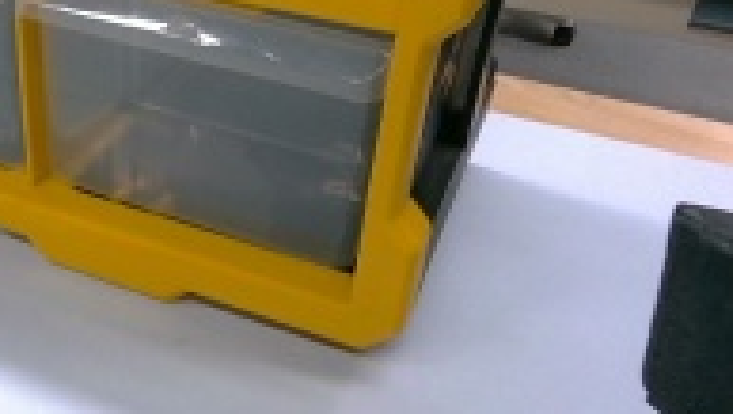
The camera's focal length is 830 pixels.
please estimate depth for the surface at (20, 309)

258 mm

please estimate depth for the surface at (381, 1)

207 mm

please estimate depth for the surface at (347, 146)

241 mm

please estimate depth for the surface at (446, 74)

241 mm

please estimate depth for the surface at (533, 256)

329 mm

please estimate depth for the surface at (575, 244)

339 mm

